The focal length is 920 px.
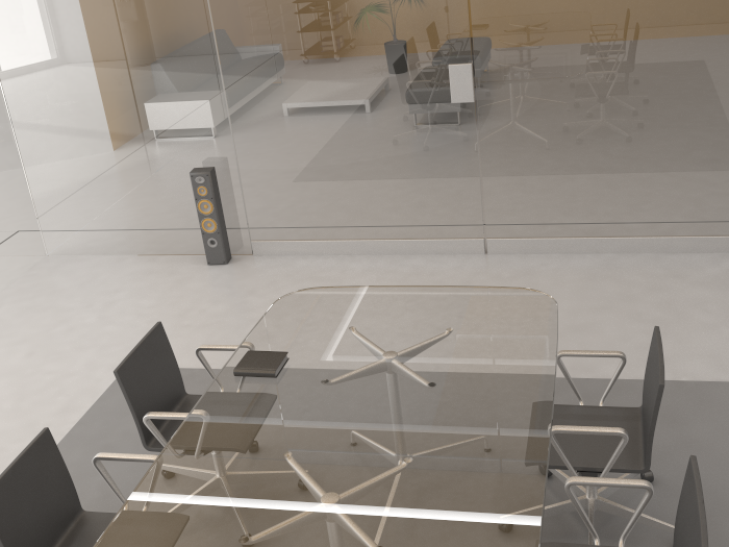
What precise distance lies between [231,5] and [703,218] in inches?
132

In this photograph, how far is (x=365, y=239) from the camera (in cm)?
650

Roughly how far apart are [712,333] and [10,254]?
4.87 m

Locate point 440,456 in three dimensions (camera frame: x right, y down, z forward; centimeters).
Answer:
(26, 62, 313)

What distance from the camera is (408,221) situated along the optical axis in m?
6.36

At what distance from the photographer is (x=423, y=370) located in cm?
365

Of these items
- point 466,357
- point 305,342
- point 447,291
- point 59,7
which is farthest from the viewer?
point 59,7

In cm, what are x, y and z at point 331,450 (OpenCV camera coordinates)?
(-11, 61, 324)

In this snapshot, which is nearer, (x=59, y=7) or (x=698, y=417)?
(x=698, y=417)

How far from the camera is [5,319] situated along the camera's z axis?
628 cm

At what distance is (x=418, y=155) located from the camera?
613 centimetres

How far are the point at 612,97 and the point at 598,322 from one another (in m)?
1.44

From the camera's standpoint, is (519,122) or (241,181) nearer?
(519,122)

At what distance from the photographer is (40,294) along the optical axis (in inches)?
259

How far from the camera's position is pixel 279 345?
3.97m

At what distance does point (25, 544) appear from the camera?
326cm

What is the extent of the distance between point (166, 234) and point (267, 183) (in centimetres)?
95

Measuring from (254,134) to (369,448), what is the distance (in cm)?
359

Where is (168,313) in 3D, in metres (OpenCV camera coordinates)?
(-1.28, 0.26, 6.07)

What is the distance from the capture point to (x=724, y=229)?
19.2 feet

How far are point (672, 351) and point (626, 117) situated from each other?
1597 millimetres

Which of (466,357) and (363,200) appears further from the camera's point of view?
(363,200)

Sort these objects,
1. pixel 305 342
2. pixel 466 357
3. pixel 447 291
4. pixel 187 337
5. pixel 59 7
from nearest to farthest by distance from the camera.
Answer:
pixel 466 357, pixel 305 342, pixel 447 291, pixel 187 337, pixel 59 7
